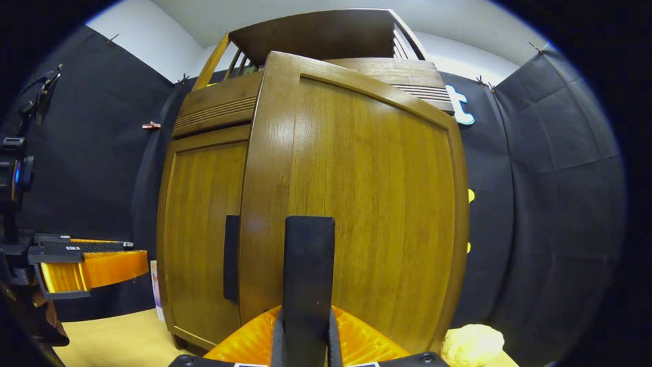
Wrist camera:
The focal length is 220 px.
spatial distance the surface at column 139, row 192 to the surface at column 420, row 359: 1.177 m.
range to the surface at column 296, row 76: 0.172 m.
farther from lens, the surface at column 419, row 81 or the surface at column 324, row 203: The surface at column 419, row 81.
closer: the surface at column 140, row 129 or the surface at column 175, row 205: The surface at column 175, row 205.
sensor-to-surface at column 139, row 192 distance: 0.760 m.
